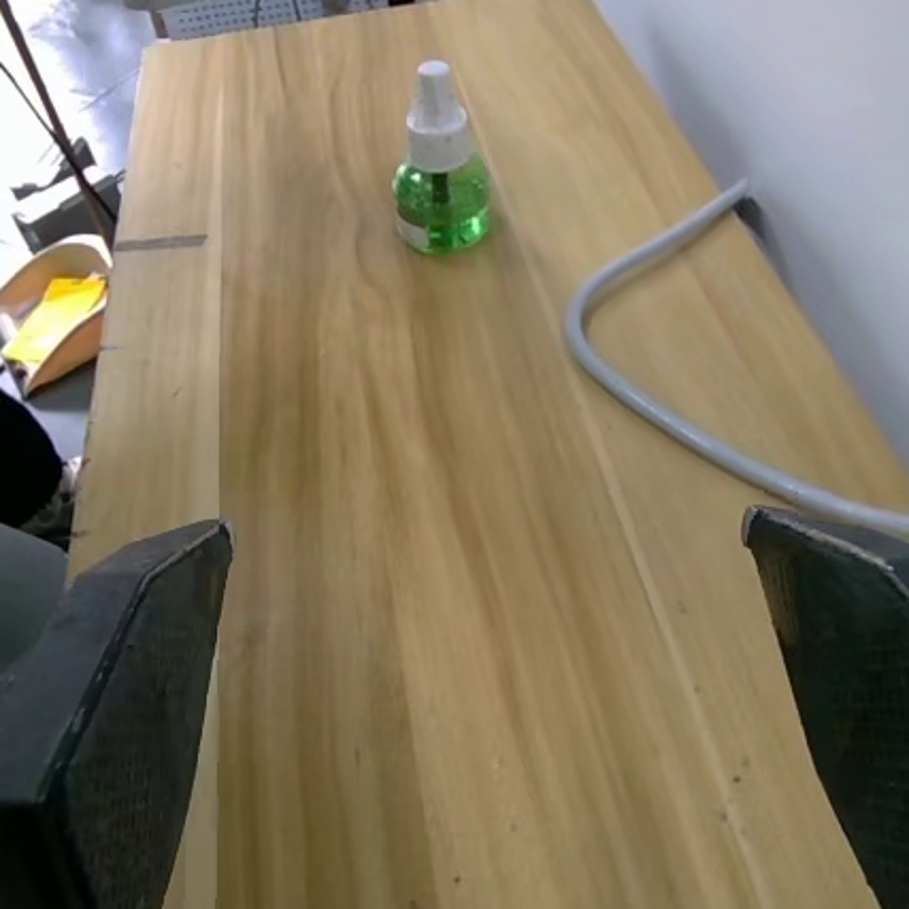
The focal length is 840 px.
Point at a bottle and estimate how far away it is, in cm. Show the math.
Location: (445, 177)
Edges: (442, 62), (442, 252)
Size in the image = 252 - 62 = 190 px
Physical size ≈ 8.0 cm
Depth = focal length × physical size / size in the image = 840 × 8.0 / 190 = 35.4 cm
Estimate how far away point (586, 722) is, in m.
0.242
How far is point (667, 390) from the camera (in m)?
0.320
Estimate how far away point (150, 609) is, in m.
0.076
